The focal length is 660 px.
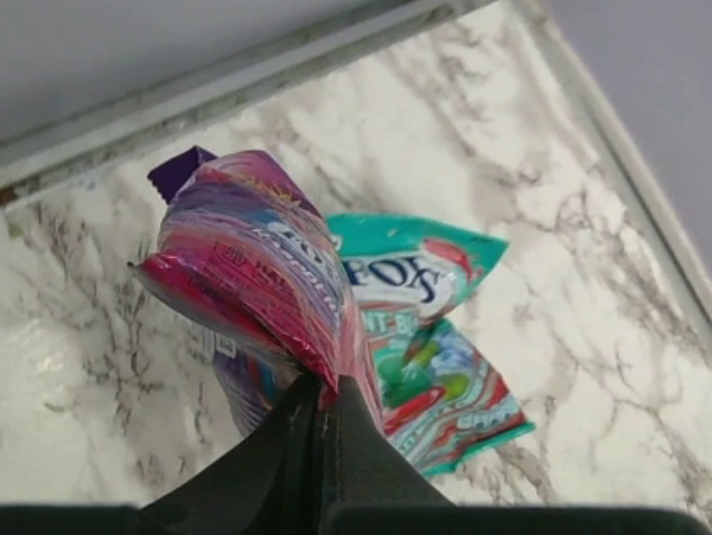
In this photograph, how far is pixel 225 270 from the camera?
0.128 m

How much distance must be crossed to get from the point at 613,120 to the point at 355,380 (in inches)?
17.45

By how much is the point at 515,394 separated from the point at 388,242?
0.142 m

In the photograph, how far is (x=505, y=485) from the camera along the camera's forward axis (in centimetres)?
39.0

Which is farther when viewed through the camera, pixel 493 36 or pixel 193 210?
pixel 493 36

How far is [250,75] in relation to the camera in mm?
394

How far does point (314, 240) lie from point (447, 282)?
0.207 m

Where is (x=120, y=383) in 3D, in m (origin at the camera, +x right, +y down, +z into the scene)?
(-0.112, 0.056, 0.312)

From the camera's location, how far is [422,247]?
34.6 cm

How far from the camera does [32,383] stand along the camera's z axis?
296 mm

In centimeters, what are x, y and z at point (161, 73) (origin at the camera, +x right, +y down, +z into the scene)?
(-10.6, -10.5, 36.4)

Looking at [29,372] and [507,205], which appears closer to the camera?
[29,372]

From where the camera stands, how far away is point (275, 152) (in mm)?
378

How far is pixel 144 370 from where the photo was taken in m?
0.318

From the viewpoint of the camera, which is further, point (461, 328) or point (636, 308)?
point (636, 308)

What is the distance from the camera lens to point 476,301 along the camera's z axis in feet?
1.356

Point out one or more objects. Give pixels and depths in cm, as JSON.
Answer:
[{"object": "magenta packet", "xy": [260, 262], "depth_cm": 13.5}]

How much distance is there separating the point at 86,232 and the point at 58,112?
0.065 m
